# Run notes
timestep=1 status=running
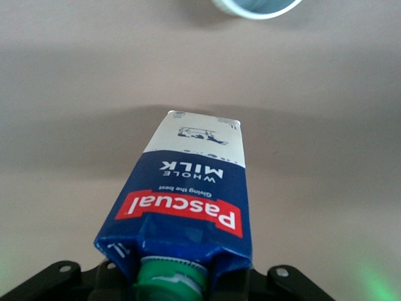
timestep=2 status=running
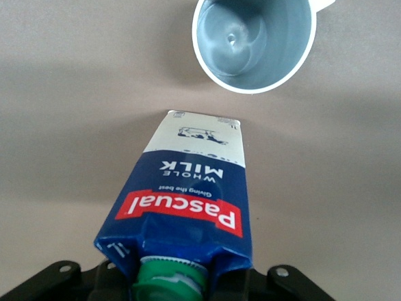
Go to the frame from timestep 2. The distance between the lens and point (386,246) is 36.0 centimetres.
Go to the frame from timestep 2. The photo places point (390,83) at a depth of 28.5 centimetres.
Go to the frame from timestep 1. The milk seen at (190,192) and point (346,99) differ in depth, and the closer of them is the milk seen at (190,192).
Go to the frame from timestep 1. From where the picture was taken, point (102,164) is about 36.0 centimetres away.
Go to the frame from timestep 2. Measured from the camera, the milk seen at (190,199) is 11.7 centimetres away.
